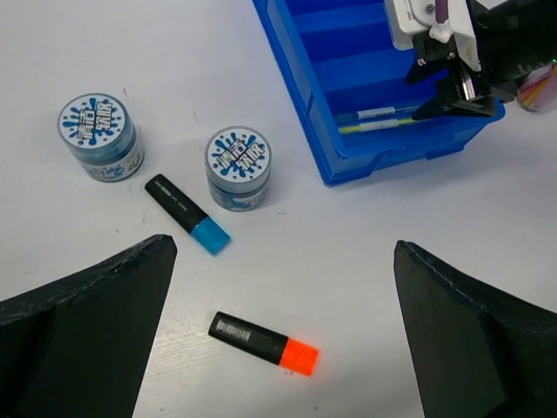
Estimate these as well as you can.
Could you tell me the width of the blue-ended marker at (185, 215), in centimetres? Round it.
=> 3 cm
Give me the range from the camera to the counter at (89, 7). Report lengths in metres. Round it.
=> 0.51 m
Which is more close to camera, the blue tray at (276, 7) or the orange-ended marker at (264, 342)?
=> the orange-ended marker
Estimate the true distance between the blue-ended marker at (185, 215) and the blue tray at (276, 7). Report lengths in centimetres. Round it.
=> 25 cm
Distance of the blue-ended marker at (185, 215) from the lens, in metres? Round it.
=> 0.42 m
